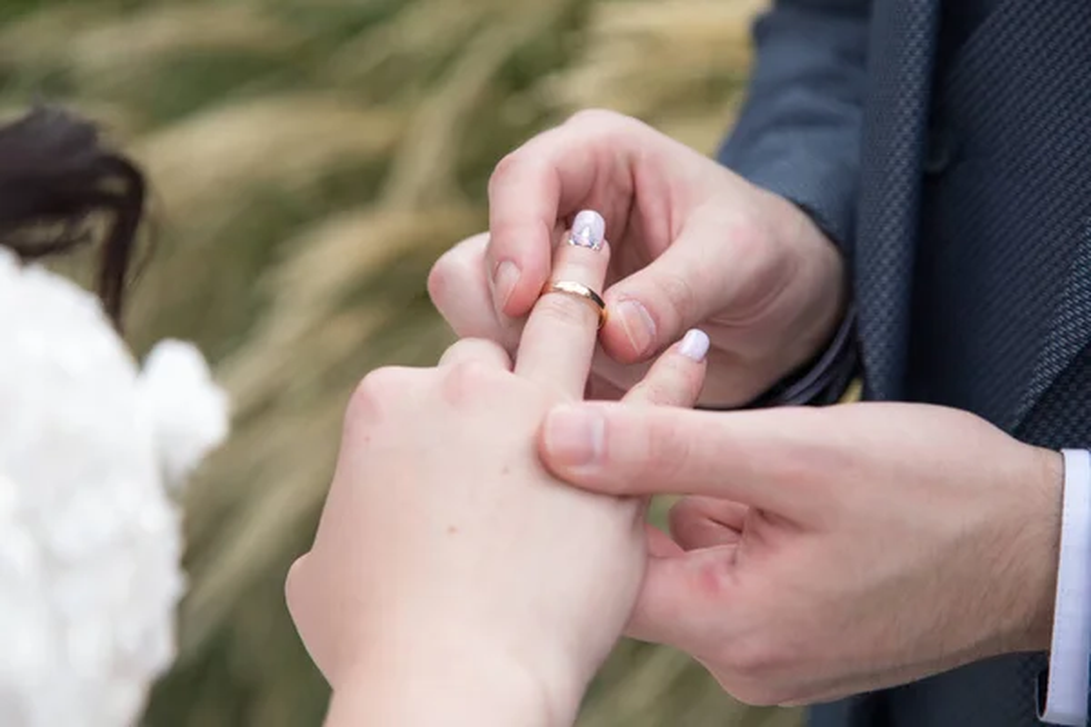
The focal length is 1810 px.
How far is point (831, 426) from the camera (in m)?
0.517
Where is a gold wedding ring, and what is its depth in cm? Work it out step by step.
Pixel: (579, 293)
Edge pixels: (551, 282), (604, 309)
Apparent size = sqrt((604 - 551)**2 + (309 - 282)**2) = 59 px
True size ~ 1.9 cm
Depth = focal length * true size / apparent size = 1810 * 1.9 / 59 = 58.3 cm
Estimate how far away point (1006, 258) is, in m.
0.587
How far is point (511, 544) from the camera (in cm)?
50.5
